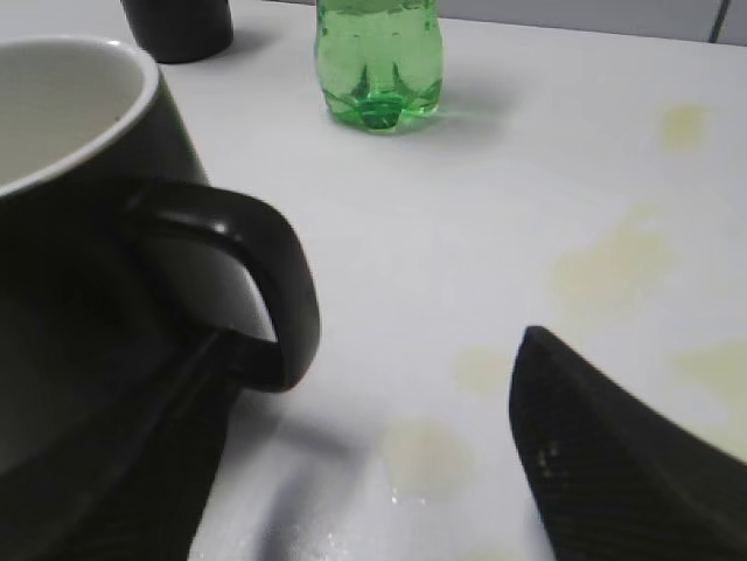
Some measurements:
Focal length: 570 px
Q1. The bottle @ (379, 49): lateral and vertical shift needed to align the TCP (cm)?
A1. 0.7 centimeters to the right / 5.3 centimeters up

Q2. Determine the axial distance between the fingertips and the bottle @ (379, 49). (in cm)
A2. 15.9 centimeters

